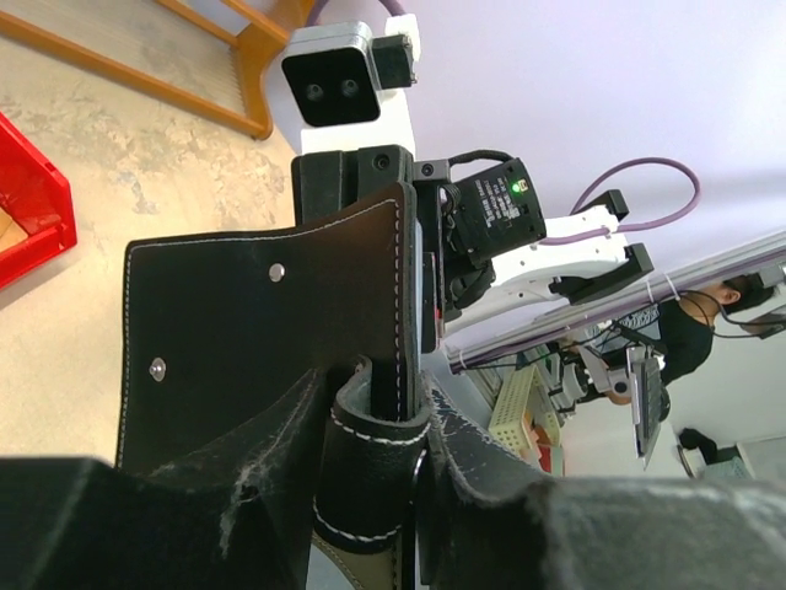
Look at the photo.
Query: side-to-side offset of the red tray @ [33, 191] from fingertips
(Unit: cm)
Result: left: 30.2
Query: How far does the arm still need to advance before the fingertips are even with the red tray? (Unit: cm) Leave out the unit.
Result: 26.1
